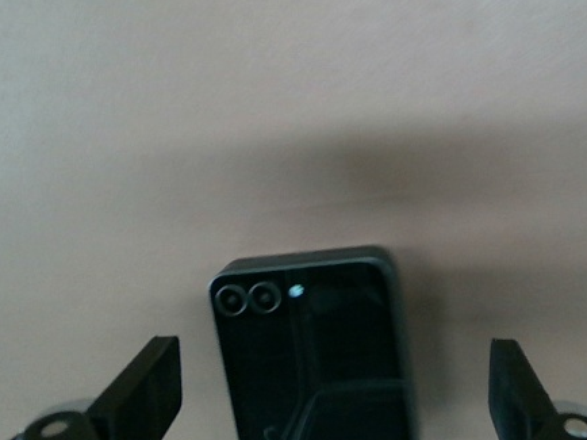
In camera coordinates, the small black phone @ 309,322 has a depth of nineteen centimetres.
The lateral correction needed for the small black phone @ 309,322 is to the left.
